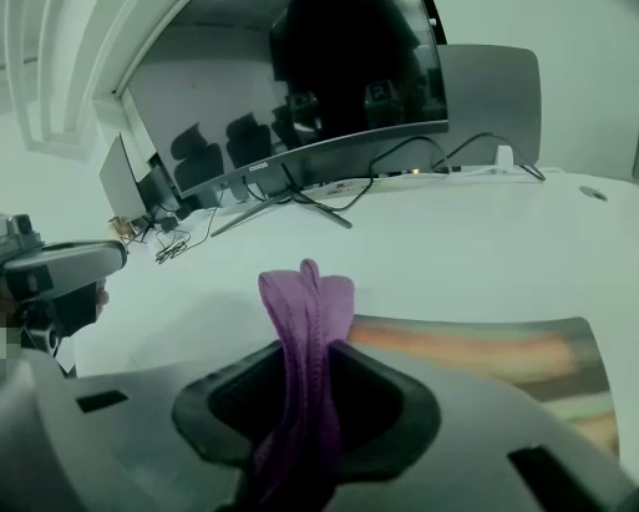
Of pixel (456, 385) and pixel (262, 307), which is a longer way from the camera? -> Between pixel (456, 385) and pixel (262, 307), the object deeper in the scene is pixel (262, 307).
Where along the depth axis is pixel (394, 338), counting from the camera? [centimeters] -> Pixel (394, 338) is at a depth of 13 cm.
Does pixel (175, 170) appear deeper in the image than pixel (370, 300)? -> Yes.
